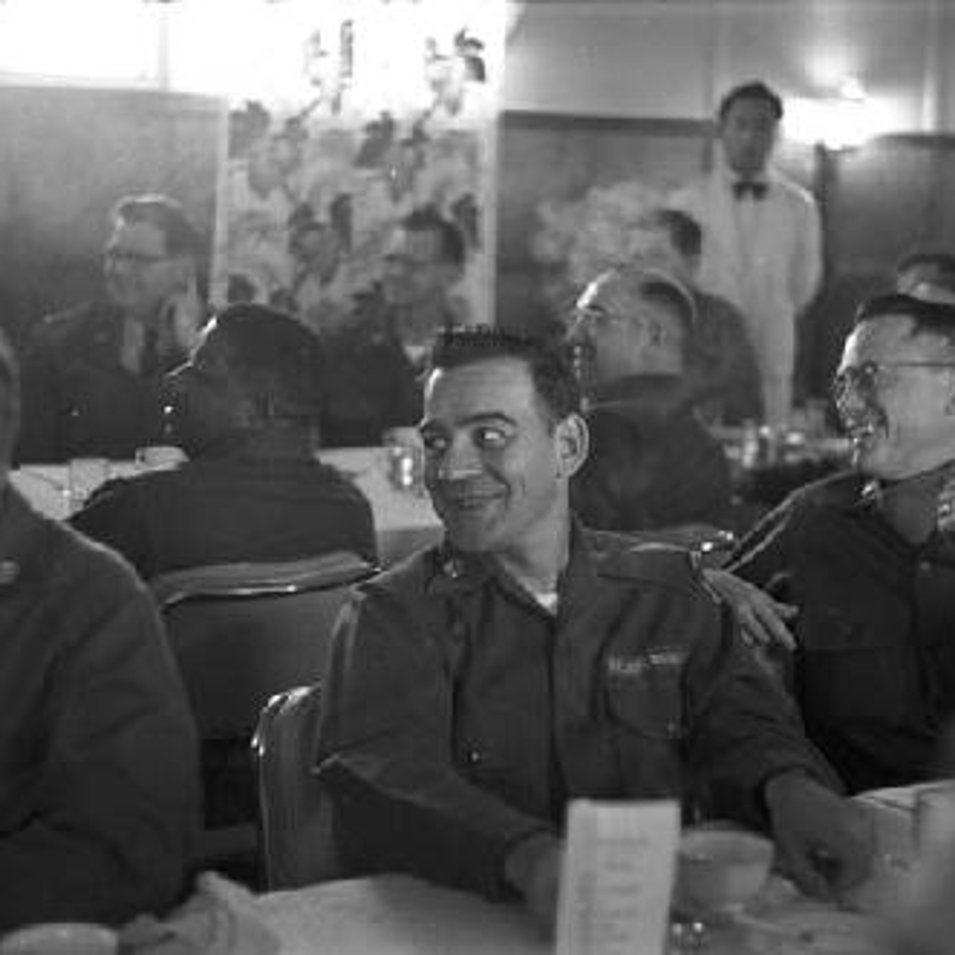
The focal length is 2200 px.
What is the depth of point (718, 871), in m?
2.113
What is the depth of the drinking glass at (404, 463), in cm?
544.3
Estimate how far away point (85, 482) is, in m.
5.023
